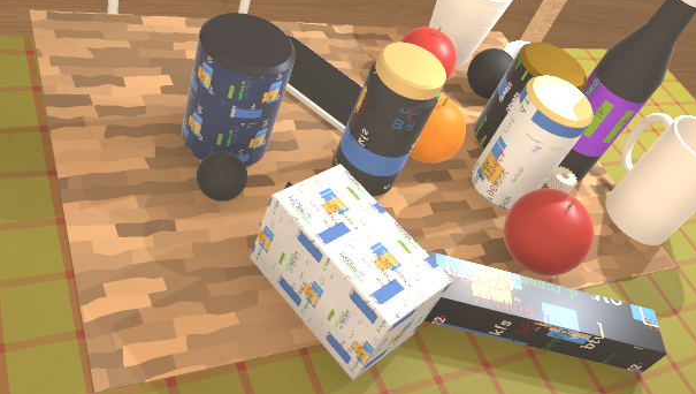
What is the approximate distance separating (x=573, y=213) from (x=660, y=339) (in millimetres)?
127

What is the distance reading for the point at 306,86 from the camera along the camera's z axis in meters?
0.663

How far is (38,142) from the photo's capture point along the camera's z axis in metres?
0.529

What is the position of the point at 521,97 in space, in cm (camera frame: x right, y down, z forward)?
(15.4, -8.8, 58.5)

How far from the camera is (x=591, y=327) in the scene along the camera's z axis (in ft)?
1.745

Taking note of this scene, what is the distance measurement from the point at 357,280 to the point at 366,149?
15.2 cm

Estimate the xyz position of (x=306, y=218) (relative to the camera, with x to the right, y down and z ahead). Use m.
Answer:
(-0.028, 0.015, 0.458)

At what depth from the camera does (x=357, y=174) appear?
1.890 feet

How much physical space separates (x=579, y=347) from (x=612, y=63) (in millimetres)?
269

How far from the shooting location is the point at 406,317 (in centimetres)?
44.0

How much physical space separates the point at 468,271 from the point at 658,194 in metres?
0.242

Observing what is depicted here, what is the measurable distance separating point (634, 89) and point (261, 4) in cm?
187.3

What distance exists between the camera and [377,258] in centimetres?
45.4

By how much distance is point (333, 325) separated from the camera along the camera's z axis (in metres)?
0.468

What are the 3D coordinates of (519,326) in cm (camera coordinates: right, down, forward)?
(13.6, 10.3, 52.5)

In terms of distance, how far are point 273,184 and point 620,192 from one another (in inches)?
14.29

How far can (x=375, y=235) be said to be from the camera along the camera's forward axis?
46.7cm

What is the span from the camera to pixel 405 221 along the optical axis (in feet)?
1.951
